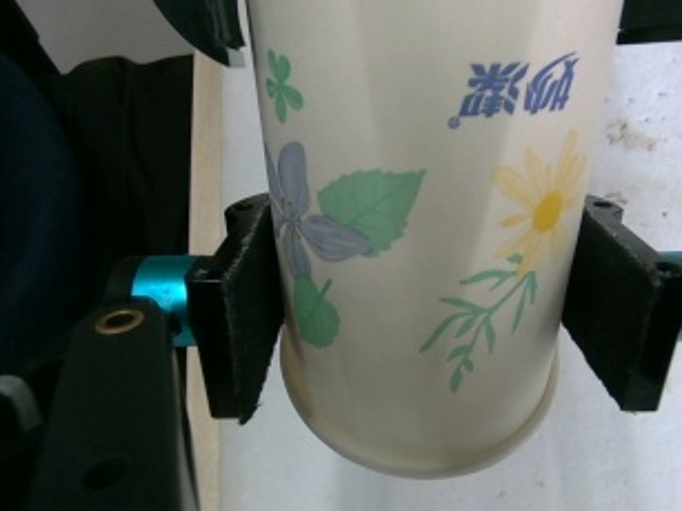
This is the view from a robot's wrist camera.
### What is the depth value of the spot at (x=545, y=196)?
0.071 metres

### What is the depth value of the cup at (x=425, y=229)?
0.071 metres

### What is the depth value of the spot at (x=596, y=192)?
0.193 metres

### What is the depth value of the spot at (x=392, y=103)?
0.062 metres

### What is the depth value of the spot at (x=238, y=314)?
0.080 metres

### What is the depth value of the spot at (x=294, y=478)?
0.170 metres

